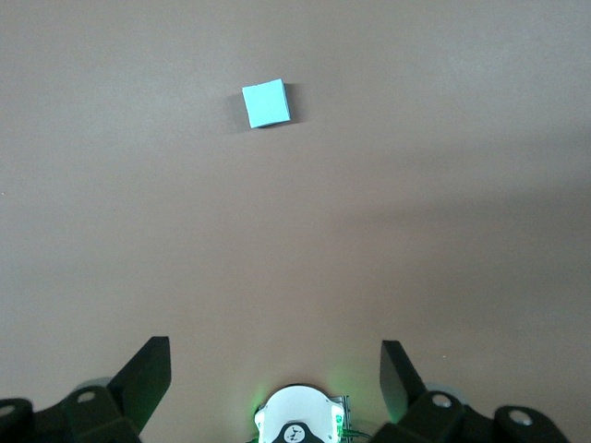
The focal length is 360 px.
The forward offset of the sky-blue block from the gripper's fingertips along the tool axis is 15.1 in.
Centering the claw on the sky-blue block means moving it 1.5 in left and 8.5 in up.
